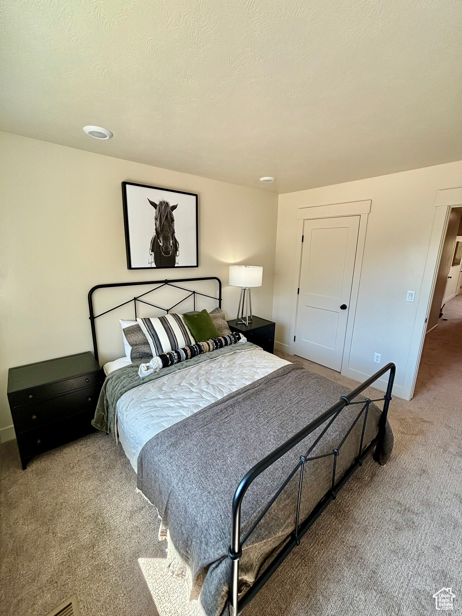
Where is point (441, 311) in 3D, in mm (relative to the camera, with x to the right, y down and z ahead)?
(5352, 97, 6387)

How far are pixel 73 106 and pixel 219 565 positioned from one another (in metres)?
2.46

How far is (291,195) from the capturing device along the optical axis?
371 cm

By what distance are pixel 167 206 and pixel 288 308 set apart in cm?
237

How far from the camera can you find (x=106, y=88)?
4.41 ft

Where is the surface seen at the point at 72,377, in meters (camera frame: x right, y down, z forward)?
(-1.29, 0.57, 2.05)

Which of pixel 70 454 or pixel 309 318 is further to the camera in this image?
pixel 309 318

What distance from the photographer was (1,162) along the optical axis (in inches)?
74.3

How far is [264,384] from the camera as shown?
6.68 ft

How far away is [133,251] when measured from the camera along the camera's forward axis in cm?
259

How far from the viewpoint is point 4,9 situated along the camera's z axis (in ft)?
2.97

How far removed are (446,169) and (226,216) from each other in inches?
90.7

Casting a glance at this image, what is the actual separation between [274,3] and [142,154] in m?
1.72

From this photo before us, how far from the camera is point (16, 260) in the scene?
79.8 inches

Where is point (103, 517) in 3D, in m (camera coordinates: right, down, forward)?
(-0.81, 1.34, 1.60)

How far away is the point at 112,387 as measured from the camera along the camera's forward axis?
206cm

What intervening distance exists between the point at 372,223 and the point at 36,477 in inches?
158

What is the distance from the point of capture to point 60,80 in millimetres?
1284

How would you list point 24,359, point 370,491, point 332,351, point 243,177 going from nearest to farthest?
point 370,491, point 24,359, point 243,177, point 332,351

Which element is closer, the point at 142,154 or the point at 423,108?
the point at 423,108

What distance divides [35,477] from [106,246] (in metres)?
1.97

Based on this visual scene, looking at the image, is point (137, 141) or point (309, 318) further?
point (309, 318)

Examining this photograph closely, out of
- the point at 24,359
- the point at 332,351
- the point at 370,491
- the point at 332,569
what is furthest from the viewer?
the point at 332,351
